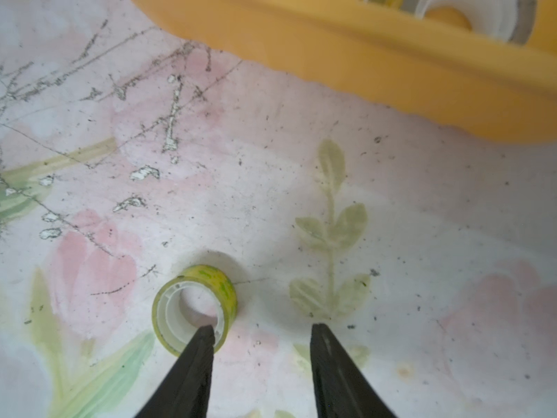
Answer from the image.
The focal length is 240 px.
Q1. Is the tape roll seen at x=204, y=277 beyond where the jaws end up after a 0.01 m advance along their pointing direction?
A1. Yep

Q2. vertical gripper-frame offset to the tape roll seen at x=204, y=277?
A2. Up by 0.005 m

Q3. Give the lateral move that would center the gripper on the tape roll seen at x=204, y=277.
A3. Left by 0.028 m

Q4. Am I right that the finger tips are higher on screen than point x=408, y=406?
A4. Yep

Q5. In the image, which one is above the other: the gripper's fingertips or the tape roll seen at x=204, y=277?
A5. The tape roll seen at x=204, y=277

